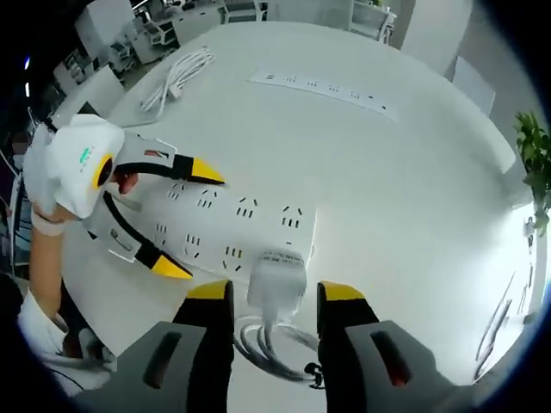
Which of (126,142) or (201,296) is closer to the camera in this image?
(201,296)

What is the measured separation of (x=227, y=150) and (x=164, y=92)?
214 mm

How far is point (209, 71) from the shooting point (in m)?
0.323

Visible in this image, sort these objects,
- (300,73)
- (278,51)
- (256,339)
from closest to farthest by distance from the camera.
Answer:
(256,339), (300,73), (278,51)

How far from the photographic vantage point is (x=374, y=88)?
0.287 metres

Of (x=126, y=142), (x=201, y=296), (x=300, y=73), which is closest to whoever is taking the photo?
(x=201, y=296)

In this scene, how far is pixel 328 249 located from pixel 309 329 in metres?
0.094

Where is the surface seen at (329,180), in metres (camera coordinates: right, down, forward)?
(0.067, -0.032, 0.218)

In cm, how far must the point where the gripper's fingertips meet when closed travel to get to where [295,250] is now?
4.0

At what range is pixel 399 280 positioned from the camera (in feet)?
0.567

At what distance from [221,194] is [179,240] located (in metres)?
0.069

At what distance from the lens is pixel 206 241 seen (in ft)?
0.560

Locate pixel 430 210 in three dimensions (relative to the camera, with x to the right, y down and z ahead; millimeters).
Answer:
(230, 6, 199)

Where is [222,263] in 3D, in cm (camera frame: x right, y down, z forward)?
(-5.2, 5.6, 16.6)

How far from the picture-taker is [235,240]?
169 millimetres

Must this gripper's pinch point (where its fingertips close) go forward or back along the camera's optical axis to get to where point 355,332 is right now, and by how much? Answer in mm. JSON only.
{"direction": "back", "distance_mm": 73}

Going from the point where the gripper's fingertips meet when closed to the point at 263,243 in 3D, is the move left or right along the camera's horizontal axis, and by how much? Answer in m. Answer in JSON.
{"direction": "left", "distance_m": 0.022}

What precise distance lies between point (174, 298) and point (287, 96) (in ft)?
1.138

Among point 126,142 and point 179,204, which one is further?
point 179,204

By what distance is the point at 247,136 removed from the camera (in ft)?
0.803

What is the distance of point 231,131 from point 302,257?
0.668ft

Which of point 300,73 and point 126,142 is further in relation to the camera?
point 300,73

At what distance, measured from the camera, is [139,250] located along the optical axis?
13.5 centimetres

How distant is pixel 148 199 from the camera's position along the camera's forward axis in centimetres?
18.5

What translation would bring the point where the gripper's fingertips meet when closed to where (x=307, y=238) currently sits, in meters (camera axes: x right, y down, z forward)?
(0.019, -0.025, 0.041)

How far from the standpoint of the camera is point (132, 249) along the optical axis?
0.130 metres

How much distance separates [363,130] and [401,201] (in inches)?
4.90
